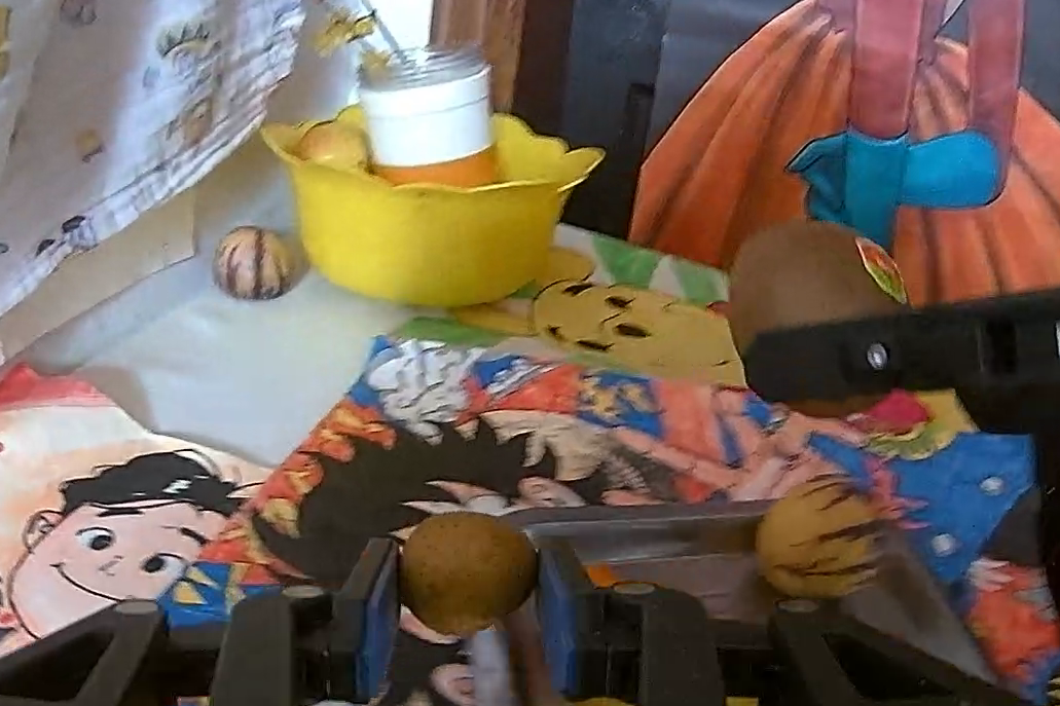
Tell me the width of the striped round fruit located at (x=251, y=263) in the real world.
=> 0.056 m
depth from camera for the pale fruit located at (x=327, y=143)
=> 0.467 m
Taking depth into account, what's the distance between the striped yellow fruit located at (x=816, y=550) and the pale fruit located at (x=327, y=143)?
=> 0.370 m
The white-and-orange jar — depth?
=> 0.436 m
